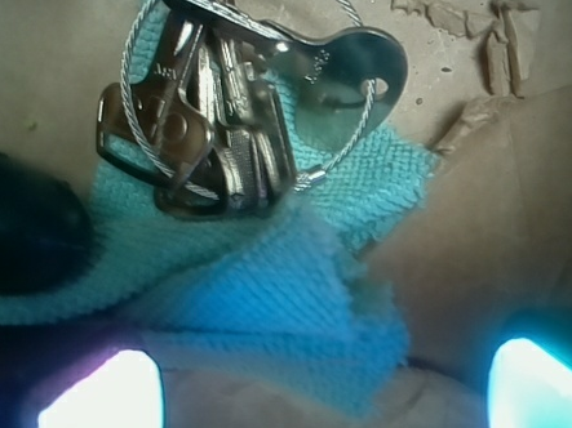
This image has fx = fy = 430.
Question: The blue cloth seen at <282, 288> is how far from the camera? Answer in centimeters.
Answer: ~7.3 centimeters

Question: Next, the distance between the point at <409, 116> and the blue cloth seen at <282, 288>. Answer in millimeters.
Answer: ~55 millimeters

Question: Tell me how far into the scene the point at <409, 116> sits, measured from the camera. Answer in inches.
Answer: ~4.0 inches

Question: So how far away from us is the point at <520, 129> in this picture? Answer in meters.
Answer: ~0.105 meters

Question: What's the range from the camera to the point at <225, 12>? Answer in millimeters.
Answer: ~80 millimeters

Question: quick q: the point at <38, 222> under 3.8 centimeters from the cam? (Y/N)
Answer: N

